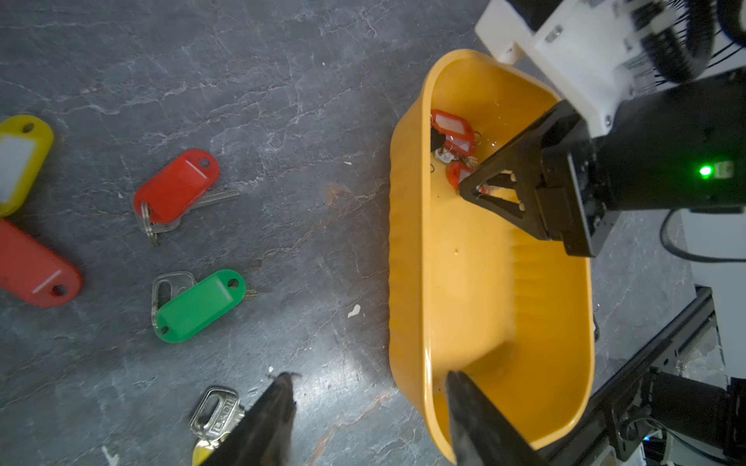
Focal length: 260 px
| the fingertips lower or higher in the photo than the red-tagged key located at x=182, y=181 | lower |
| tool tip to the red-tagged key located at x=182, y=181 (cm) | 14.6 |
